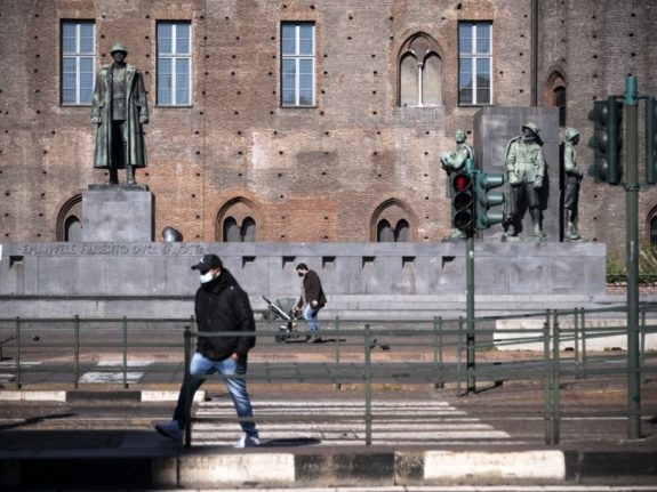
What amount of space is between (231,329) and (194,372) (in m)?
0.54

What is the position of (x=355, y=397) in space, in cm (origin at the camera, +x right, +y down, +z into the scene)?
(34, 190, 1670)

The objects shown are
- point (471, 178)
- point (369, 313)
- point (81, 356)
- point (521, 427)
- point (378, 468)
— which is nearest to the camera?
point (378, 468)

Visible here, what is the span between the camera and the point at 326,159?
136ft

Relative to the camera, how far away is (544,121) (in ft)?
101

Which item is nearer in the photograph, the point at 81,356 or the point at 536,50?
the point at 81,356

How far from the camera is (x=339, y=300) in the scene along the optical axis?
27.6 m

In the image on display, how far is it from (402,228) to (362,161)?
8.09 feet

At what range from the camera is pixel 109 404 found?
16.1 m

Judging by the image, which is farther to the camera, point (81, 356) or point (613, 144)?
point (81, 356)

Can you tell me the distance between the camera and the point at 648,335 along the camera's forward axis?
2083 cm

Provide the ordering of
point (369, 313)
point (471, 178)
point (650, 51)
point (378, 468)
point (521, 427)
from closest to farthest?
point (378, 468)
point (521, 427)
point (471, 178)
point (369, 313)
point (650, 51)

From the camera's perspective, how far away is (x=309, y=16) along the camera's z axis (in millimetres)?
41908

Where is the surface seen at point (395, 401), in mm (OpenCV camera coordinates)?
(813, 1875, 16123)

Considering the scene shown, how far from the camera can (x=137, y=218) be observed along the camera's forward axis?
27602 mm

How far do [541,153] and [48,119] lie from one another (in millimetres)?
17667

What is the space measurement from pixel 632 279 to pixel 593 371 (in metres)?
0.92

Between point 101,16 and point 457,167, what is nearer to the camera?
point 457,167

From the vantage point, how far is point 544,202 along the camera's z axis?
30646 millimetres

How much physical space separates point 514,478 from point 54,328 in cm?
1225

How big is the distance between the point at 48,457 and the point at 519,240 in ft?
66.4

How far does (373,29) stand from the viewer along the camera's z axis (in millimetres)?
41872

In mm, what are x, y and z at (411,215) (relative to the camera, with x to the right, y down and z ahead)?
(2597, -961, 41620)
